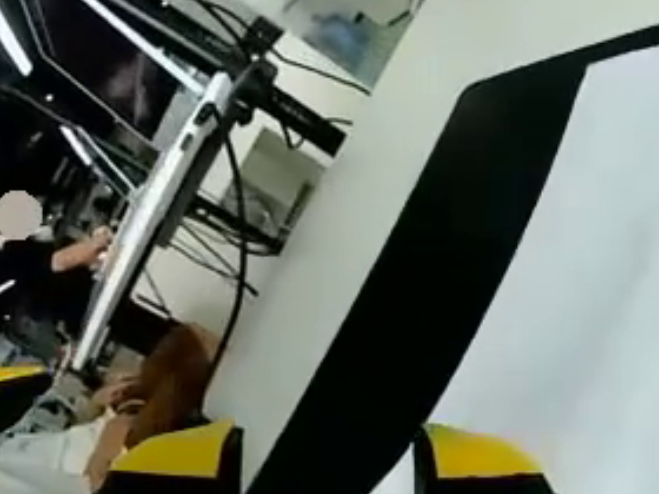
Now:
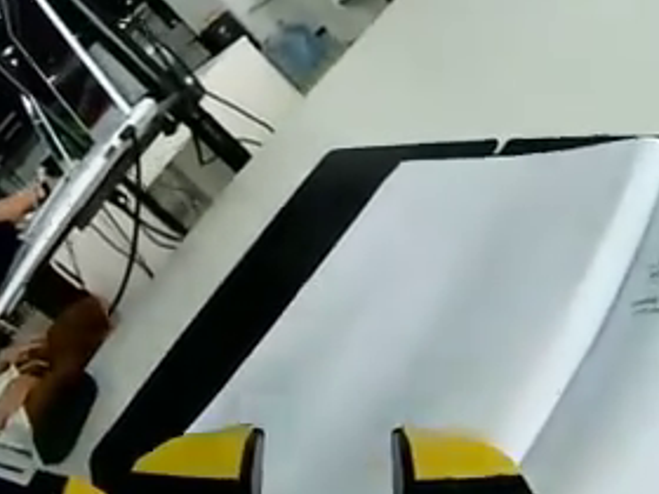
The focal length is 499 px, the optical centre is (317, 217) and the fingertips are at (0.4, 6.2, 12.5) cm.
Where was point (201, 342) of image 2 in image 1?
[363, 343]
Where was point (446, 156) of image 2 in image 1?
[652, 43]
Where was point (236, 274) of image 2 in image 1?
[390, 250]
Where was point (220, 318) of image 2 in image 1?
[383, 311]
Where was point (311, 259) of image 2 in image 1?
[520, 202]
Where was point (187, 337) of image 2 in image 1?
[342, 339]
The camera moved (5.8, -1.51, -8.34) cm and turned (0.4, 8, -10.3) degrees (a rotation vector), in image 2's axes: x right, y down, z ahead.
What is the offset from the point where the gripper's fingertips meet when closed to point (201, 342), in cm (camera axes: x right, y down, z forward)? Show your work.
In image 1: (363, 343)
Lens distortion: too large to triangulate
Estimated depth ~ 33.0 cm
Right of the camera ~ -8.0 cm
Down from the camera ~ 8.6 cm
From the fingertips = (right, down, depth) - fingertips = (-8.0, 8.6, 33.0) - (0.4, 6.2, 12.5) = (-8.4, 2.4, 20.5) cm
Would the fingertips close on that exact spot? no
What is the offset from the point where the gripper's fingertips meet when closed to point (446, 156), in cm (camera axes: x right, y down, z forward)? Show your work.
In image 1: (652, 43)
Lens distortion: too large to triangulate
Estimated depth ~ 27.8 cm
Right of the camera ~ 7.4 cm
Down from the camera ~ -3.5 cm
From the fingertips = (right, down, depth) - fingertips = (7.4, -3.5, 27.8) - (0.4, 6.2, 12.5) = (7.0, -9.7, 15.3) cm
Would the fingertips close on that exact spot? no
